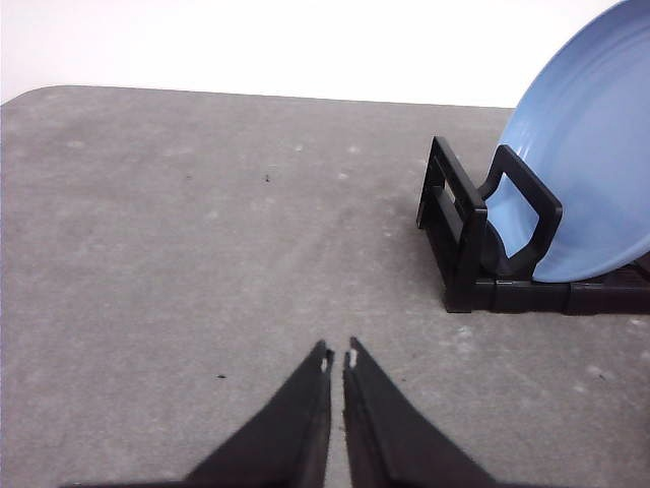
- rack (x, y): 477,239
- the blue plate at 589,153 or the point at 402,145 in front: the blue plate at 589,153
